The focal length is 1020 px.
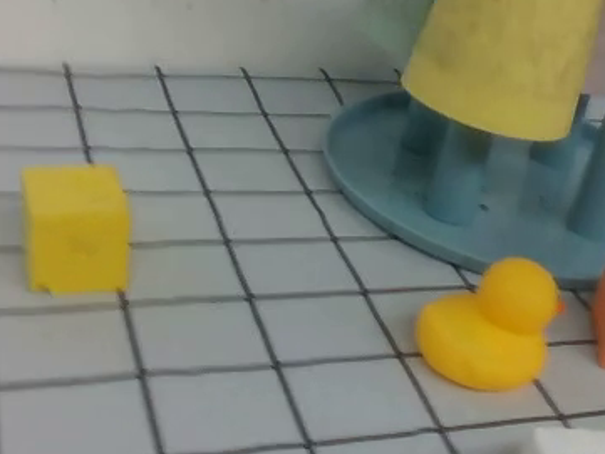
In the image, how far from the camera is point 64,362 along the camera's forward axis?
0.347m

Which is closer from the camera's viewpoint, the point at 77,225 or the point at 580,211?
the point at 77,225

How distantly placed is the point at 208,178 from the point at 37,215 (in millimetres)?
120

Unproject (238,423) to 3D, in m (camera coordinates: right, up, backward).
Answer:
(-0.021, -0.064, -0.334)

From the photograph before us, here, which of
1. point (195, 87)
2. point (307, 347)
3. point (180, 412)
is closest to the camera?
point (180, 412)

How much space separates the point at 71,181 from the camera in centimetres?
37.6

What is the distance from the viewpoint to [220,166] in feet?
1.562

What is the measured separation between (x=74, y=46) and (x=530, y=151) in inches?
9.65

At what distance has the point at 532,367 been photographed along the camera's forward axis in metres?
0.365

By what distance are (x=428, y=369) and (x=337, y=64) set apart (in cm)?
27.0

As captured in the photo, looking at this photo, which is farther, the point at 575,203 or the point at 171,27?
the point at 171,27

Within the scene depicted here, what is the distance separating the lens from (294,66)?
1.932ft

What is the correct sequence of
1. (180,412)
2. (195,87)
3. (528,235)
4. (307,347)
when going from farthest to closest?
(195,87) → (528,235) → (307,347) → (180,412)

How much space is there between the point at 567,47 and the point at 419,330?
4.90 inches

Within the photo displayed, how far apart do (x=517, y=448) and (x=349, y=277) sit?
10.5 cm

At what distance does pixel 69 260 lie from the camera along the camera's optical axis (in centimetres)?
37.0

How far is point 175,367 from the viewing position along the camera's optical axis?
1.156 ft

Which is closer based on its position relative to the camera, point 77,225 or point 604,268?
point 77,225

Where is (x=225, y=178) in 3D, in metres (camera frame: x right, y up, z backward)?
(-0.035, 0.022, -0.468)

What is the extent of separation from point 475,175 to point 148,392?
183mm

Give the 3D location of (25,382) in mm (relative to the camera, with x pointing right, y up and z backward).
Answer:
(-89, -50, -335)

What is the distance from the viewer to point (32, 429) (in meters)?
0.319

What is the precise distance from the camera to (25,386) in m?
0.335
